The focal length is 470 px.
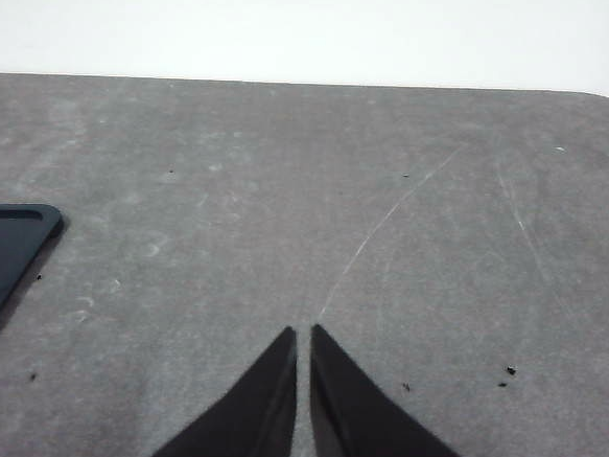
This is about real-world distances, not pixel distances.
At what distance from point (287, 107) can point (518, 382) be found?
446 millimetres

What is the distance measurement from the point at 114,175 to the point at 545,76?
2.073 ft

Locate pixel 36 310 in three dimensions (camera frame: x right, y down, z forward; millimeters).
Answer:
(-162, 49, 285)

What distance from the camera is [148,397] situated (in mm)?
239

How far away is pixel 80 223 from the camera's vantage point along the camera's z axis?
14.32 inches

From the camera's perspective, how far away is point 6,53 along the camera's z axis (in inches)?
25.67

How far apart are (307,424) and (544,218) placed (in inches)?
11.57

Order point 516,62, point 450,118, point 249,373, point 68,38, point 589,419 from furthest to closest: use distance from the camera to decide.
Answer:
point 516,62, point 68,38, point 450,118, point 589,419, point 249,373

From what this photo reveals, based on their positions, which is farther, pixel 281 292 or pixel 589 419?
pixel 281 292

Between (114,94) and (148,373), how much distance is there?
1.527 ft

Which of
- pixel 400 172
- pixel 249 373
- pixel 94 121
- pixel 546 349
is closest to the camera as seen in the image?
pixel 249 373

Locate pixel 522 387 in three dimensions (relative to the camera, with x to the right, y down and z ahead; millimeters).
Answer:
(119, 87, 259)

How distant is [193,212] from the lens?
0.385m

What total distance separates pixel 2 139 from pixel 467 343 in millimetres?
475

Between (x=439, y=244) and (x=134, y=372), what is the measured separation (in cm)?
23.8

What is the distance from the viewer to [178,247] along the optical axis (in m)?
0.346

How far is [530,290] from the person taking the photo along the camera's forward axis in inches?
12.95

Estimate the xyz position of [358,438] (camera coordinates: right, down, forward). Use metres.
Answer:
(0.008, 0.032, 0.072)

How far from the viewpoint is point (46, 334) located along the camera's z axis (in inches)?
10.61

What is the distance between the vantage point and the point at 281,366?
97mm

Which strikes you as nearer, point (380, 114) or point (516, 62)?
point (380, 114)

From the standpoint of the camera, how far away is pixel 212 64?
0.679 m

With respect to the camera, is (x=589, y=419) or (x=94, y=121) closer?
(x=589, y=419)
